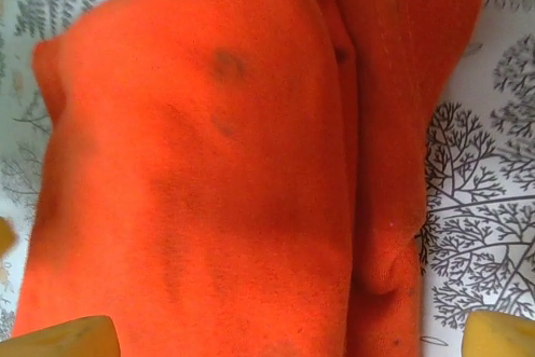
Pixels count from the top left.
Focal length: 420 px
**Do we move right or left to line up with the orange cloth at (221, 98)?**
left

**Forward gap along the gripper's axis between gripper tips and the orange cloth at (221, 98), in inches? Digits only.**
1.4

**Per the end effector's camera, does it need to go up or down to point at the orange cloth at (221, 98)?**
up

